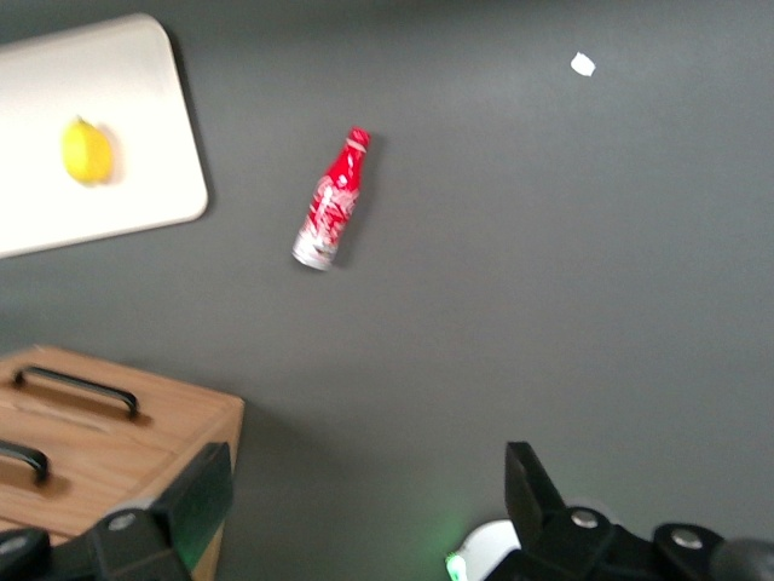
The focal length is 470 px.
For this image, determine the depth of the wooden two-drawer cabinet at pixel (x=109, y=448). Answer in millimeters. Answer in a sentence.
The camera sees the wooden two-drawer cabinet at pixel (x=109, y=448) at a depth of 521 mm.
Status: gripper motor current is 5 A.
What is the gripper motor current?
5 A
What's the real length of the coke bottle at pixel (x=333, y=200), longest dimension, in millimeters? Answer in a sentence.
The real-world length of the coke bottle at pixel (x=333, y=200) comes to approximately 193 mm.
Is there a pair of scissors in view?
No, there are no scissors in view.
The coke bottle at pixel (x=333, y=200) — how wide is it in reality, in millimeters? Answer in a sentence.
Measured across, the coke bottle at pixel (x=333, y=200) comes to 53 mm.
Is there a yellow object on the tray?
Yes, a yellow object is on the tray.
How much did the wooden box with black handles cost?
Can't tell from the photo.
